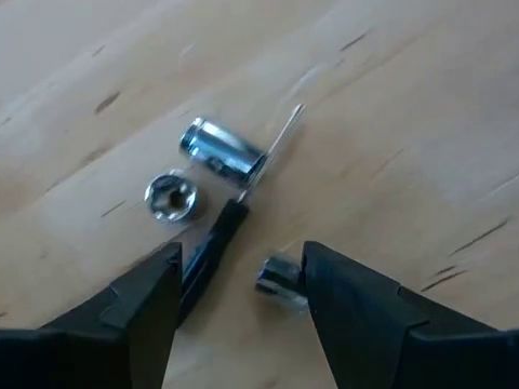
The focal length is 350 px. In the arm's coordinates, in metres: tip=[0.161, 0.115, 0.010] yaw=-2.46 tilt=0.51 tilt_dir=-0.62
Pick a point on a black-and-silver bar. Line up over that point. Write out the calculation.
Black-and-silver bar: pixel (218, 243)
Going straight down, the gripper lands at: (251, 257)
Offset right in the picture: about -0.011 m
Offset up in the picture: about 0.004 m
Picture right, in the arm's axes = (cos(yaw), sin(yaw)) = (cos(-2.46), sin(-2.46)) = (-0.777, -0.630)
Picture up, in the arm's axes = (-sin(yaw), cos(yaw)) = (0.630, -0.777)
Move = offset right * picture right + offset up * picture up = -0.011 * (-0.777, -0.630) + 0.004 * (0.630, -0.777) = (0.011, 0.004) m
Target = tip + move = (0.161, 0.115) + (0.011, 0.004) = (0.172, 0.119) m
Length of the move = sqrt(0.011^2 + 0.004^2) = 0.012 m
Lined up before the move (within 0.02 m)? 0.012 < 0.02, so yes
